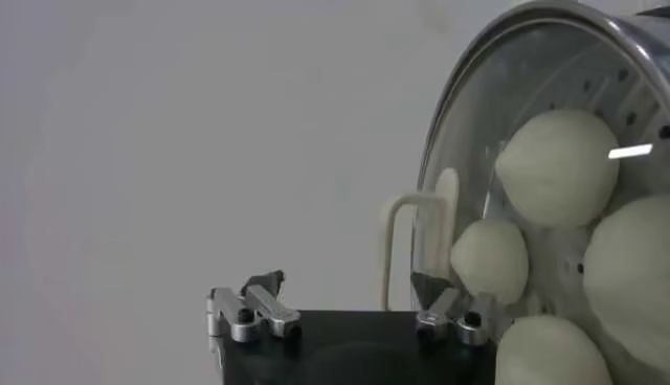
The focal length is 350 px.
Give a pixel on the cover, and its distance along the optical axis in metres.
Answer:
(471,126), 0.320 metres

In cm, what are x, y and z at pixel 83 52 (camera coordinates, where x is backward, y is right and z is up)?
(-57.2, -42.6, 23.7)

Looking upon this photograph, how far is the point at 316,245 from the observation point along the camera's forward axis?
575 mm

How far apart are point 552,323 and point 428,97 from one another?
41.8cm

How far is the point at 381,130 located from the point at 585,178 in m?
0.380

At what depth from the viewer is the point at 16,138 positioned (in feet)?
1.888

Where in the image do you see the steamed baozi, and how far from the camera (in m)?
(555, 167), 0.216 m

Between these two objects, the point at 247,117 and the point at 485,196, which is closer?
the point at 485,196

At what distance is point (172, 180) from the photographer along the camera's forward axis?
0.574 metres

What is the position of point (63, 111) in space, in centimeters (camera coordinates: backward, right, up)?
(-57.4, -46.0, 13.9)

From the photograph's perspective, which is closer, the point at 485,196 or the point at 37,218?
the point at 485,196

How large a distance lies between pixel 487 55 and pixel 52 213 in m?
0.688

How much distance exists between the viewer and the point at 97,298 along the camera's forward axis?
578 mm

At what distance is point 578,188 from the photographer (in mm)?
214

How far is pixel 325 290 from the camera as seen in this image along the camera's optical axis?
1.886ft

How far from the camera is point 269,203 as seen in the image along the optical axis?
1.884 ft

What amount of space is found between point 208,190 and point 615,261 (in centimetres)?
54.0

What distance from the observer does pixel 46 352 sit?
0.578m
